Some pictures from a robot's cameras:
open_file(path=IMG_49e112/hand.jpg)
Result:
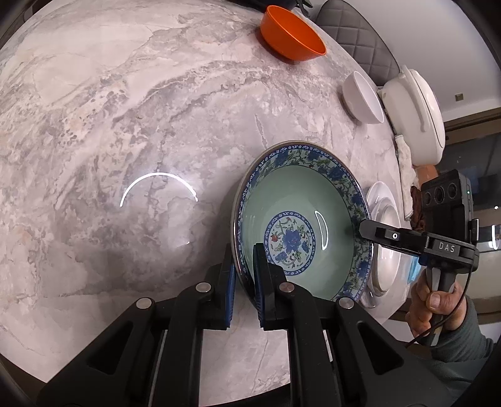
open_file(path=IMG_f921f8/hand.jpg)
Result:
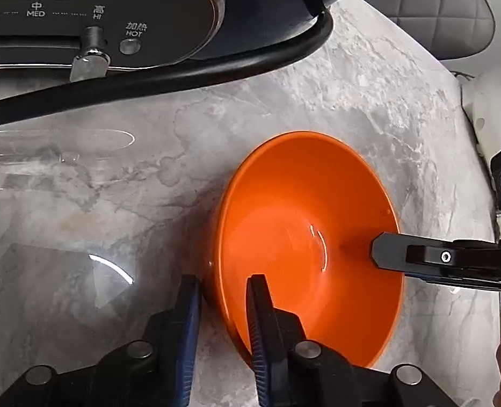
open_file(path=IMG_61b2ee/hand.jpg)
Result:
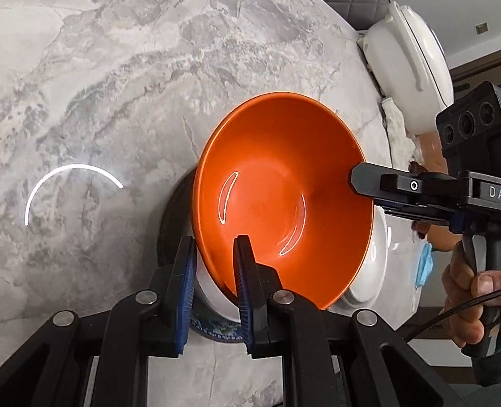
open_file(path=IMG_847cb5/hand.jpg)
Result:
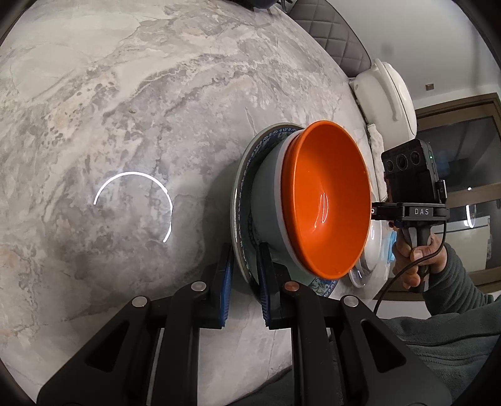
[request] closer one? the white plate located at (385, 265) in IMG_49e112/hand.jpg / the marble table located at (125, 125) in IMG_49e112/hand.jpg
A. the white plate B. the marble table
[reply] B
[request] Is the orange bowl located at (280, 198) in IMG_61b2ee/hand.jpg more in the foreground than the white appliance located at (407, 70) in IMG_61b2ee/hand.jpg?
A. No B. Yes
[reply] B
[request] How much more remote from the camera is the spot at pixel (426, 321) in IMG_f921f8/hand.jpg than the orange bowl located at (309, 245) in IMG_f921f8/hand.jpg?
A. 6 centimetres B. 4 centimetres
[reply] A
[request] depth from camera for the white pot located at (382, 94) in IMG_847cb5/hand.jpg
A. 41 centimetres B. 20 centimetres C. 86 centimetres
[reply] A
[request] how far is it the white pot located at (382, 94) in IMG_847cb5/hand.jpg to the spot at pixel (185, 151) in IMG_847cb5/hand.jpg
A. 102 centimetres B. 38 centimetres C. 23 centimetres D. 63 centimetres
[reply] D
